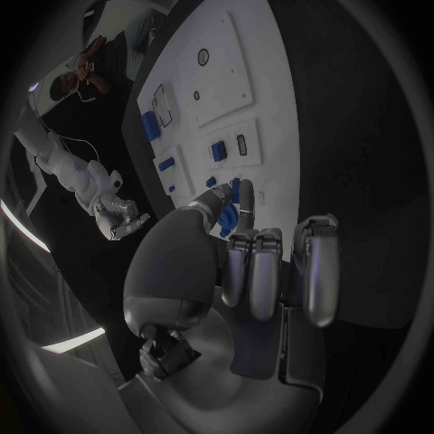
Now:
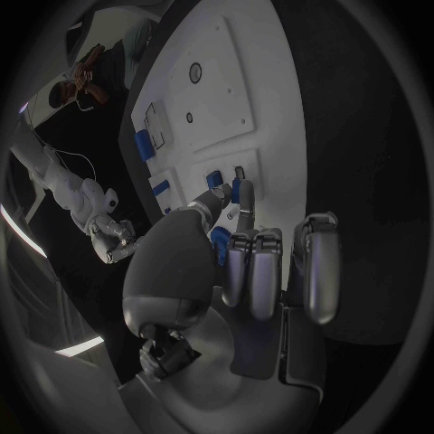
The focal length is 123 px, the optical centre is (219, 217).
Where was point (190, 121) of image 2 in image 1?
[197, 99]
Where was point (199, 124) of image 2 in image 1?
[204, 101]
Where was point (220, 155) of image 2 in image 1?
[223, 127]
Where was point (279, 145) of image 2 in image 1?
[275, 115]
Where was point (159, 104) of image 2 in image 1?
[167, 86]
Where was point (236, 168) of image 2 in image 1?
[238, 137]
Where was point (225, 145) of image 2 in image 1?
[228, 118]
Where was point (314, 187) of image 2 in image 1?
[306, 151]
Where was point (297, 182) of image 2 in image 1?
[292, 146]
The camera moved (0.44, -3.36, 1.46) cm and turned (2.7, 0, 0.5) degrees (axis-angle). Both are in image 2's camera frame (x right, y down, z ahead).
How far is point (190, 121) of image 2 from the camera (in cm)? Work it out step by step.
Match in image 1: (197, 99)
Lens distortion: too large to triangulate
Depth: about 14.7 cm
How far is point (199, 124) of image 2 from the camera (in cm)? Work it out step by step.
Match in image 1: (204, 101)
Lens distortion: too large to triangulate
Depth: about 14.1 cm
